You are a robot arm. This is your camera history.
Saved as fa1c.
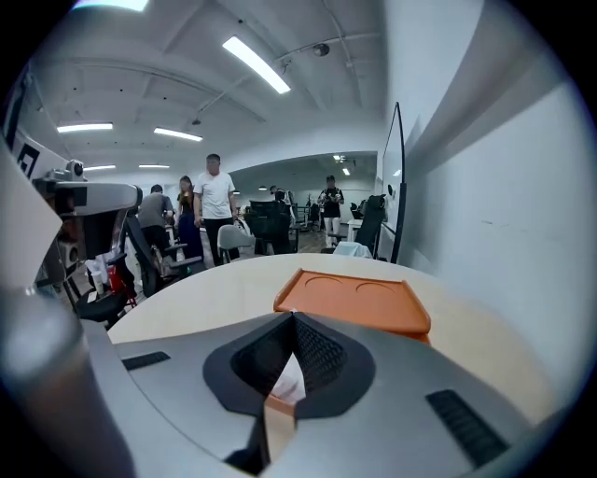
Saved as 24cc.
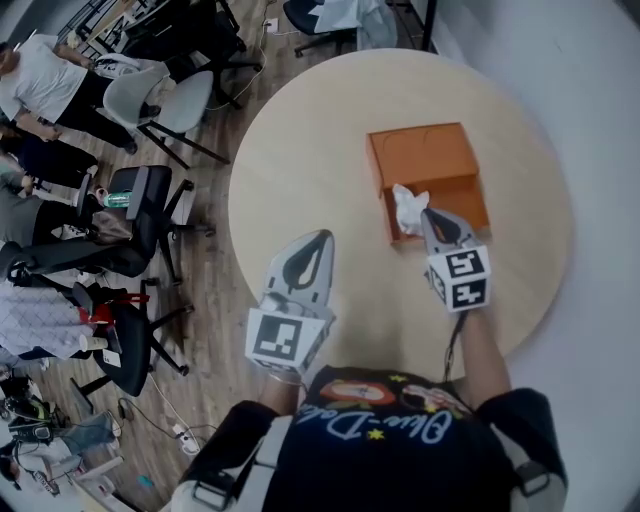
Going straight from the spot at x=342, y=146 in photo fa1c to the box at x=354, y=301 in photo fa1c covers 3134 mm.
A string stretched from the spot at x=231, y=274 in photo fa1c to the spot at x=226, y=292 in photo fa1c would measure 104 mm.
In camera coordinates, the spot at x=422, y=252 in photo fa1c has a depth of 927 mm.
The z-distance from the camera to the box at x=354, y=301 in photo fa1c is 227 mm.
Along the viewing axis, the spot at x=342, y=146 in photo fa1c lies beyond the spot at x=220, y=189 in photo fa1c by 722 mm.
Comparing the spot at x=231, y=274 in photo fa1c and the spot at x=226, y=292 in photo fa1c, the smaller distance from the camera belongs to the spot at x=226, y=292 in photo fa1c.
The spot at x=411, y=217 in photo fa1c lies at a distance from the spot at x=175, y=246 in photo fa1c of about 2487 mm.
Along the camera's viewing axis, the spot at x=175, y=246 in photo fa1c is 1165 mm out.
